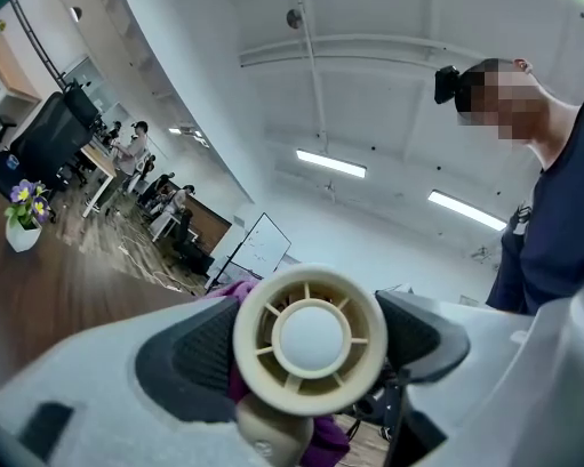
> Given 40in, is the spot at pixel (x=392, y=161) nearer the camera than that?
No.
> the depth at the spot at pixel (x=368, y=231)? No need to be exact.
335cm from the camera.
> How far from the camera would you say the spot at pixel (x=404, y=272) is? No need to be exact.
Close to 284cm.
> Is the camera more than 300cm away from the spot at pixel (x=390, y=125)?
No.
